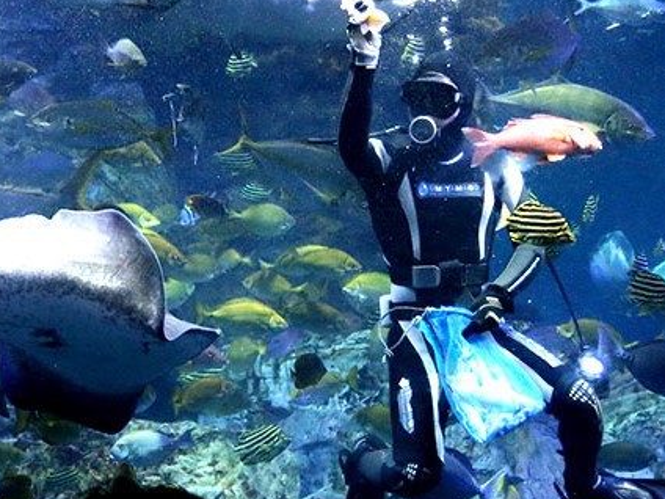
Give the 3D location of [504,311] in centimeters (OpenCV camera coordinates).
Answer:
(93, 35, 425)

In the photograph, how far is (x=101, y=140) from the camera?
7.04 meters

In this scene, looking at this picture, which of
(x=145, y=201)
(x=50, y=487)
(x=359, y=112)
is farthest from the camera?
(x=145, y=201)

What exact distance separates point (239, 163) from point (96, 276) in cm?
527

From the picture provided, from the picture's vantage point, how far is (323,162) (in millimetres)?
6062

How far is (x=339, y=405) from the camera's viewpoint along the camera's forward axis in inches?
316

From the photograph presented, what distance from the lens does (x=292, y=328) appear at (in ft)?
24.9

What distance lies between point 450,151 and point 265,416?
181 inches

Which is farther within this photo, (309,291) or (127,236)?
(309,291)

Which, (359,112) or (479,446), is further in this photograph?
(479,446)

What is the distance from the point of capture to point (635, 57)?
3393 centimetres

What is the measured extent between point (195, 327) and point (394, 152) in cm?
241

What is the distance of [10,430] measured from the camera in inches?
226

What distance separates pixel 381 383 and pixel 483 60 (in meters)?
3.72

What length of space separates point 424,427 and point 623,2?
8.51 m

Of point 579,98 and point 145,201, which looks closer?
point 579,98

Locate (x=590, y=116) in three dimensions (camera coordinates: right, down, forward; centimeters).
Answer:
(223, -117, 690)

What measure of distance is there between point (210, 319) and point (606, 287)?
20.2 ft

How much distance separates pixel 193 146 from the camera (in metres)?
10.4

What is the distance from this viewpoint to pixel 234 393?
238 inches

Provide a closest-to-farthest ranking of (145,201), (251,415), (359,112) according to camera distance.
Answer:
(359,112), (251,415), (145,201)

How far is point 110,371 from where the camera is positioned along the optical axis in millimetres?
2861

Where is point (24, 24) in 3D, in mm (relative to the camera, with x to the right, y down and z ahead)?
(-6807, -5003, 15077)
